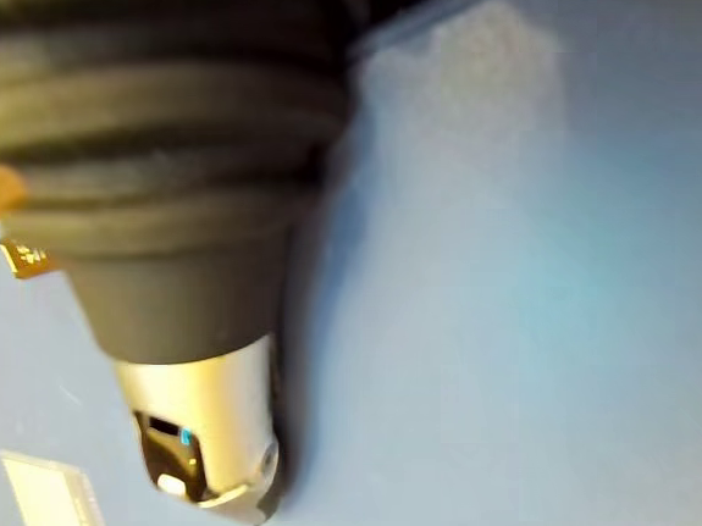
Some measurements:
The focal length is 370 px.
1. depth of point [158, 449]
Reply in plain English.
It's about 103 millimetres away.
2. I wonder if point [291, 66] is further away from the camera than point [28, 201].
No.
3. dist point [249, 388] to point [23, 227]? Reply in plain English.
It comes to 70 millimetres.
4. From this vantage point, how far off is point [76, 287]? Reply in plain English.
Maybe 90 millimetres.
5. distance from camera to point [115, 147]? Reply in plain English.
97 millimetres.
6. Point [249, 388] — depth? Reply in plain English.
It's about 102 millimetres away.
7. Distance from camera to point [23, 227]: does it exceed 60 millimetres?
Yes.
